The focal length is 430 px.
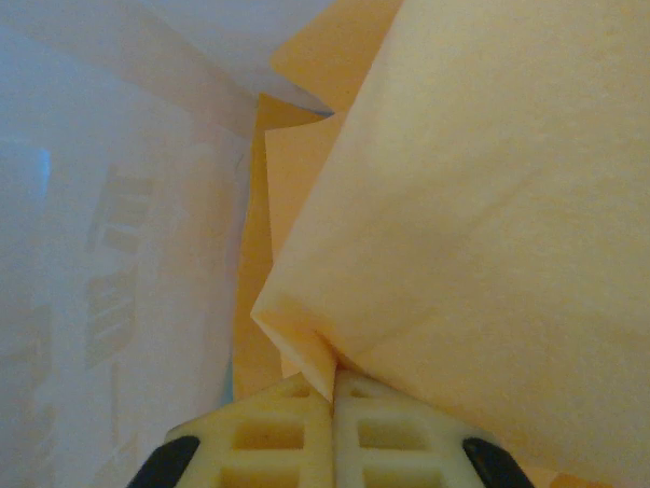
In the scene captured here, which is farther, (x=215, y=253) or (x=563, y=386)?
(x=215, y=253)

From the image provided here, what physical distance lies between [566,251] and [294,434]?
0.06 meters

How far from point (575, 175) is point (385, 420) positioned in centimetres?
5.2

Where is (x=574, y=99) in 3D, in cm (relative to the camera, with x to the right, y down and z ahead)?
(4.1, -2.4, 6.9)

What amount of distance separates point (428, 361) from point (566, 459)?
2.8cm

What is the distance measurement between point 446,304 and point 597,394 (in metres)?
0.03

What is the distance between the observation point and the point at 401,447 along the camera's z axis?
0.236ft

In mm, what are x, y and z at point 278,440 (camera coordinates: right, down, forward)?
(-8, 33, 72)

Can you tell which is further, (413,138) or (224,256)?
(224,256)

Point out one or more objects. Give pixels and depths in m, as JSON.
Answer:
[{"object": "yellow paper sheet", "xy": [479, 197], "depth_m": 0.073}]

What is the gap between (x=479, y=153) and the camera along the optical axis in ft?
0.24

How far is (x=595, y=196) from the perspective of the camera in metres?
0.07

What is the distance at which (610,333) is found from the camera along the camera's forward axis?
0.07m

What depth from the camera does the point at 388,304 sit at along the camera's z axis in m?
0.08

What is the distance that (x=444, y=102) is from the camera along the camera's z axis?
7.5 cm

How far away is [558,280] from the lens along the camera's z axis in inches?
2.77

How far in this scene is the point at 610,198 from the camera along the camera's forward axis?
69mm
